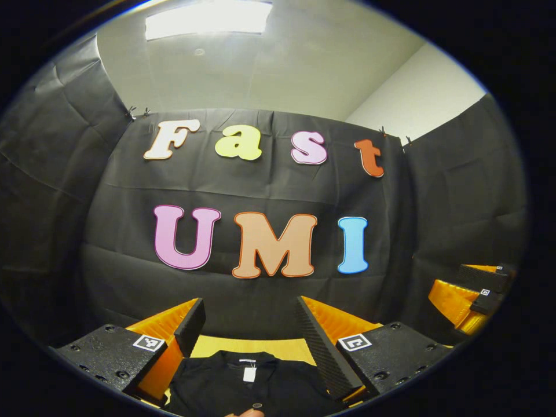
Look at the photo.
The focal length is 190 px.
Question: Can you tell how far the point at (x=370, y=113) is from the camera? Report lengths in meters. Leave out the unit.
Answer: 1.522

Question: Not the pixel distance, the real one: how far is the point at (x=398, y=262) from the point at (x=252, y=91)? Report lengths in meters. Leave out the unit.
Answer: 2.143

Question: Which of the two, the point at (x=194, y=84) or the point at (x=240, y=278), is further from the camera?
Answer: point at (x=194, y=84)

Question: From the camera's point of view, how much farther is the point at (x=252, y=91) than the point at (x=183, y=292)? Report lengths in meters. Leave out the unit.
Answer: 1.072

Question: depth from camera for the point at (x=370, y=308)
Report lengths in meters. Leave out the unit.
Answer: 0.620

